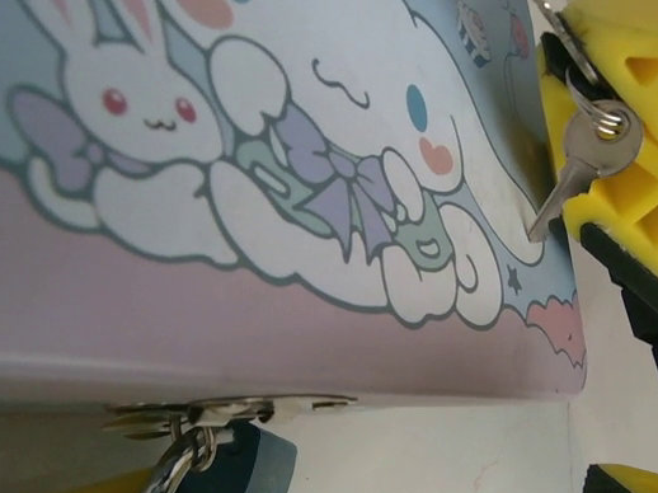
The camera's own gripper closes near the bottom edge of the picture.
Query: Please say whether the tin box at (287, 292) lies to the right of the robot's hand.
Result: no
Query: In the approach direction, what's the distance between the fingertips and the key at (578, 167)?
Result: 3.2 centimeters
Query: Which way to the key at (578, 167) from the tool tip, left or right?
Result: right
